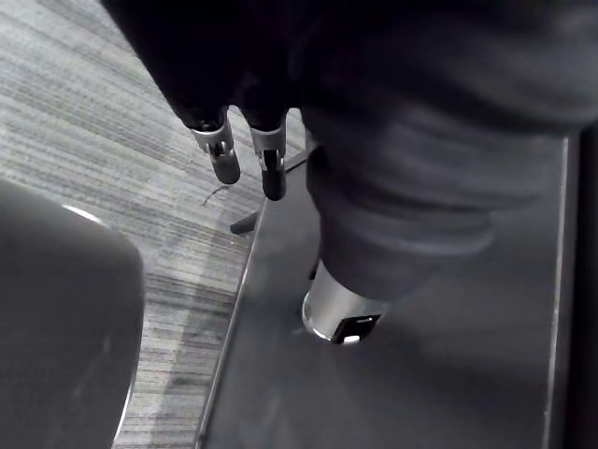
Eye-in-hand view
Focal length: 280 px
Quick one: the surface at (187, 404) or the surface at (332, 227), which is farther out from the camera? Reply in plain English.
Answer: It's the surface at (187, 404).
How far into the scene is the surface at (533, 315), counting from the camera? Reply in plain English.
Answer: It's 111 mm away.
How far from the surface at (533, 315) is the surface at (332, 227)? Reply in plain English.
Answer: They're about 95 mm apart.
